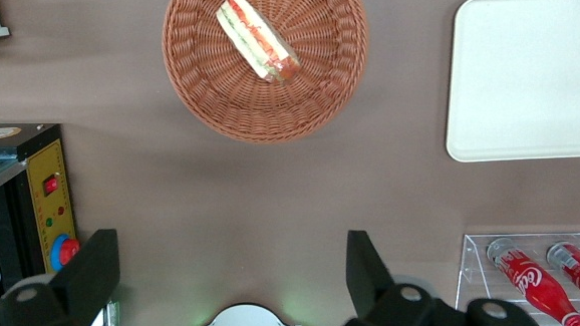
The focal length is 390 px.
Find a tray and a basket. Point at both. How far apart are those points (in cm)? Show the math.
Tray: pixel (518, 76), depth ≈ 61.4 cm
Basket: pixel (187, 66), depth ≈ 59.0 cm
Gap in the image plane ≈ 52.0 cm
Depth gap = 61.4 - 59.0 = 2.4 cm
Total distance = sqrt(gap in the image plane^2 + depth gap^2) = sqrt(52.0^2 + 2.4^2) = 52.1 cm
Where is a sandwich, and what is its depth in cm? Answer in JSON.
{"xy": [257, 38], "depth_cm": 50.4}
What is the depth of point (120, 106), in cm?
64.0
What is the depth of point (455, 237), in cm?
69.2
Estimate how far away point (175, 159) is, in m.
0.66
